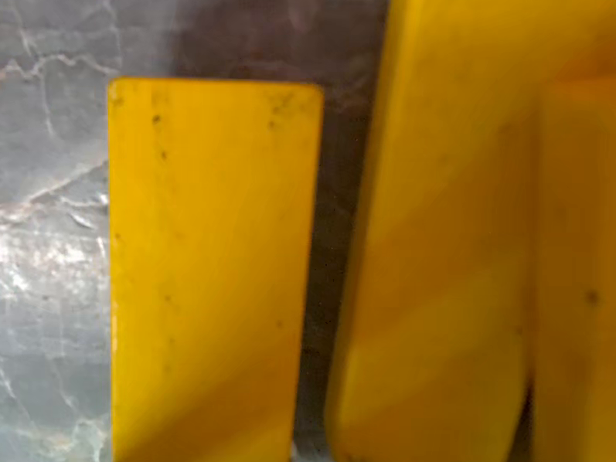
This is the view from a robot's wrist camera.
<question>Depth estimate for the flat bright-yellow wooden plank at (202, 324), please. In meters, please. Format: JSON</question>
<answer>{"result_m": 0.079}</answer>
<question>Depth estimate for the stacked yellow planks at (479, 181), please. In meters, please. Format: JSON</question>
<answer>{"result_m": 0.083}</answer>
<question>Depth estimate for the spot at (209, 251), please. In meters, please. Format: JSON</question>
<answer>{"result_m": 0.077}</answer>
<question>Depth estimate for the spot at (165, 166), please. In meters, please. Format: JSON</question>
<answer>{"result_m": 0.073}</answer>
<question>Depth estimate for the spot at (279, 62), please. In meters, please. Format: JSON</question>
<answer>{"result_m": 0.090}</answer>
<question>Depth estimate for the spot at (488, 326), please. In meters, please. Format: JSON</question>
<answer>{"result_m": 0.089}</answer>
